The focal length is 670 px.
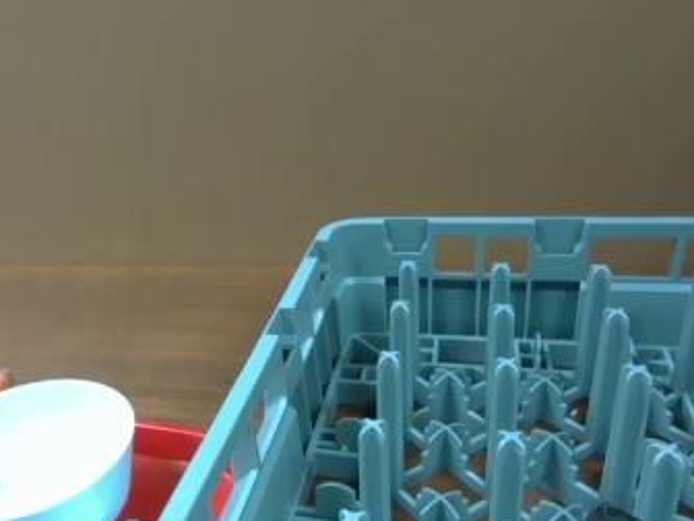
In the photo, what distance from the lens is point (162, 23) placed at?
23.15 inches

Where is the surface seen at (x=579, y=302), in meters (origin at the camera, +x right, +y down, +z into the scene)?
(0.143, 0.027, 0.439)

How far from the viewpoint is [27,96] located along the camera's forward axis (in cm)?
63.1

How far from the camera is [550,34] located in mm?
550

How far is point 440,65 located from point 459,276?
0.203 metres

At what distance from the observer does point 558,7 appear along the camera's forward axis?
541 mm

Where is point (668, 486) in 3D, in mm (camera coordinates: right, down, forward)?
(113, 81, 249)

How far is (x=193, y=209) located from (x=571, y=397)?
39.4cm

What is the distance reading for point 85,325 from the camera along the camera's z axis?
560 mm

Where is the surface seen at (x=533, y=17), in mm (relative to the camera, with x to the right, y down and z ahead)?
(142, -187, 547)

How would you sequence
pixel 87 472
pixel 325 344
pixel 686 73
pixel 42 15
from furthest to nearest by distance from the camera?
pixel 42 15
pixel 686 73
pixel 325 344
pixel 87 472

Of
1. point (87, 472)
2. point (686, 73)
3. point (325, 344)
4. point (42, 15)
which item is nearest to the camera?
point (87, 472)

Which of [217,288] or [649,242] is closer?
[649,242]

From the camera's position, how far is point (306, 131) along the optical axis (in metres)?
0.606

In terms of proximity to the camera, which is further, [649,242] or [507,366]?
[649,242]

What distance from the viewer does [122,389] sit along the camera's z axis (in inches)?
18.37

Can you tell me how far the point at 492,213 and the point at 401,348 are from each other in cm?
28.0

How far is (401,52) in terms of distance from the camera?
570mm

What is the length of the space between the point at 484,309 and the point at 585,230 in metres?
0.080

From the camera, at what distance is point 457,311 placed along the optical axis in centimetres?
46.9

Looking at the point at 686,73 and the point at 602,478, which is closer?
the point at 602,478

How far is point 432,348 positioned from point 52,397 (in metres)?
0.249

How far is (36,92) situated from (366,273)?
1.299 ft
